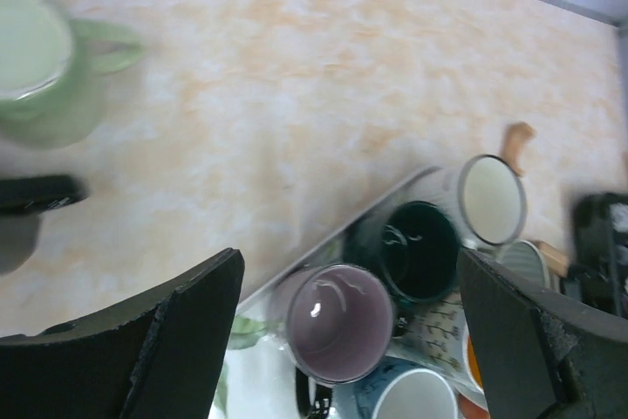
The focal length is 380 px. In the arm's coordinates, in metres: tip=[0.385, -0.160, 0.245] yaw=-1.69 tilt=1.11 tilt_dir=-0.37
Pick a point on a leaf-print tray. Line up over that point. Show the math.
Leaf-print tray: pixel (254, 394)
Spot straight below the gripper: (238, 269)
Gap right in the picture ≈ 0.020 m
Gap up in the picture ≈ -0.110 m
Picture right, in the arm's axes = (cos(yaw), sin(yaw)) = (cos(-1.69), sin(-1.69)) = (-0.119, -0.993)
Picture up, in the arm's axes = (-sin(yaw), cos(yaw)) = (0.993, -0.119)
Move = gap right × picture right + gap up × picture up = 0.020 × (-0.119, -0.993) + (-0.110) × (0.993, -0.119) = (-0.112, -0.007) m
Goal = tip + move = (0.385, -0.160) + (-0.112, -0.007) = (0.273, -0.167) m
Length of the move = √((-0.112)² + (-0.007)²) = 0.112 m
Lined up before the move (within 0.02 m)? 0.112 ≥ 0.02, so no
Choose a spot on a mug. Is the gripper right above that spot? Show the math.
Mug: pixel (403, 244)
Spot straight below the gripper: (238, 269)
Gap right in the picture ≈ 0.167 m
Gap up in the picture ≈ 0.029 m
Picture right, in the arm's axes = (cos(yaw), sin(yaw)) = (cos(-1.69), sin(-1.69)) = (-0.119, -0.993)
Picture up, in the arm's axes = (-sin(yaw), cos(yaw)) = (0.993, -0.119)
Move = gap right × picture right + gap up × picture up = 0.167 × (-0.119, -0.993) + 0.029 × (0.993, -0.119) = (0.009, -0.169) m
Goal = tip + move = (0.385, -0.160) + (0.009, -0.169) = (0.394, -0.329) m
Length of the move = √(0.009² + (-0.169)²) = 0.169 m
Lined up (within 0.02 m)? 0.169 ≥ 0.02, so no
